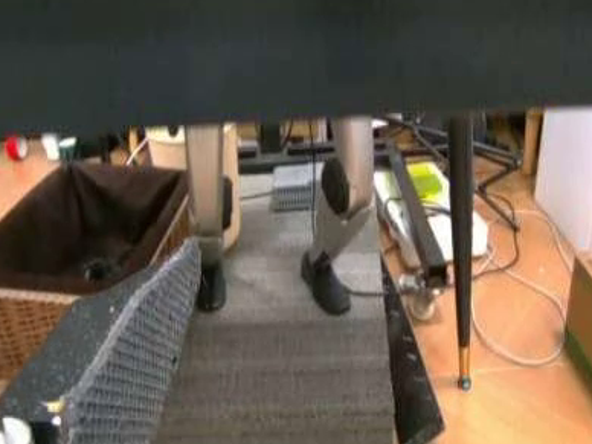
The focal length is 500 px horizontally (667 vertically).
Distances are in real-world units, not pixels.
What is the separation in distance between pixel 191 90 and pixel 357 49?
0.055 meters

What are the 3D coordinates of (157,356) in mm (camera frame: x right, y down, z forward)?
(-27, 20, 99)

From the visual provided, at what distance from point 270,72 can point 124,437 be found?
0.099 m

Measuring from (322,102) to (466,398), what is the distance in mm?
1087

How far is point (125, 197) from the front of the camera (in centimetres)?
136.6

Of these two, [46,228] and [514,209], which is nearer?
[46,228]

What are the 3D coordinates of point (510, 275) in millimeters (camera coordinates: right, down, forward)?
(675, 124, 1474)

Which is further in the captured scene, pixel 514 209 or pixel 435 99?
pixel 514 209

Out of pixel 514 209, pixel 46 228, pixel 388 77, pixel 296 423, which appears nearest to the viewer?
pixel 388 77

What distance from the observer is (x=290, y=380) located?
106.2 centimetres

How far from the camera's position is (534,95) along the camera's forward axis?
15.8 cm

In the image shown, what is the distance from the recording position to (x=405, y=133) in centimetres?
221.0

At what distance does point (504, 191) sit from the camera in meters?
1.886

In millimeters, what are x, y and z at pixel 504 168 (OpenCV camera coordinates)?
(890, -175, 2014)

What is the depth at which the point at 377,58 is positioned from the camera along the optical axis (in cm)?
15.5

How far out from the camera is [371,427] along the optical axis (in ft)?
3.211

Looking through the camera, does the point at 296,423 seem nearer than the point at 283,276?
Yes

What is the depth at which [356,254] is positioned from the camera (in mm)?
1415

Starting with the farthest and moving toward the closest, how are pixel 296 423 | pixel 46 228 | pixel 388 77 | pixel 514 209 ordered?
pixel 514 209
pixel 46 228
pixel 296 423
pixel 388 77

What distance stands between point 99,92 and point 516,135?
2335 mm

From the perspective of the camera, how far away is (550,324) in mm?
1282

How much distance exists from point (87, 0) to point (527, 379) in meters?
1.215

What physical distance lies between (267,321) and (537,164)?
4.544ft
